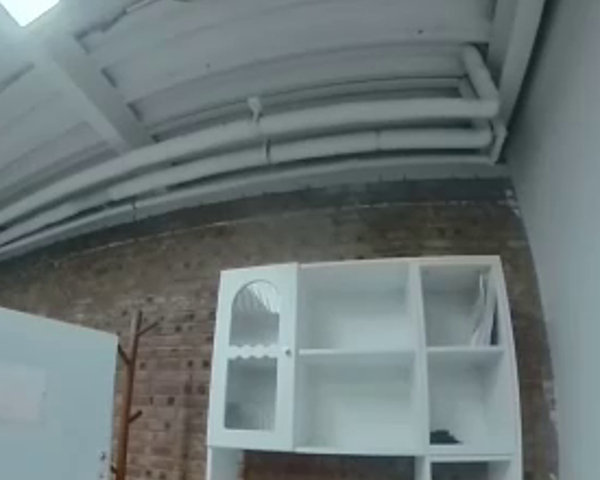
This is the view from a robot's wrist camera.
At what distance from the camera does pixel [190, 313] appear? That's 1.576 m.
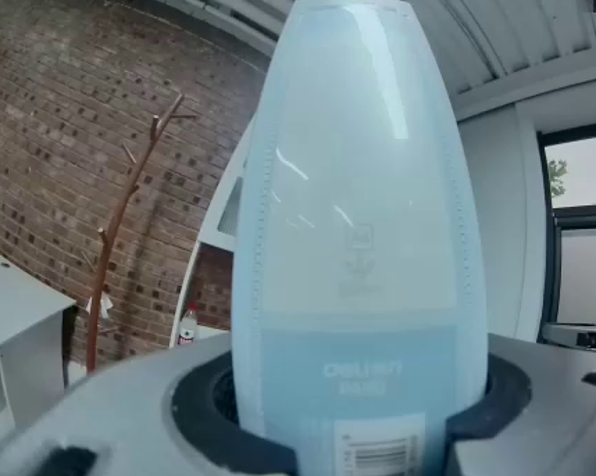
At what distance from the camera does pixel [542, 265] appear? That's 0.596 m.
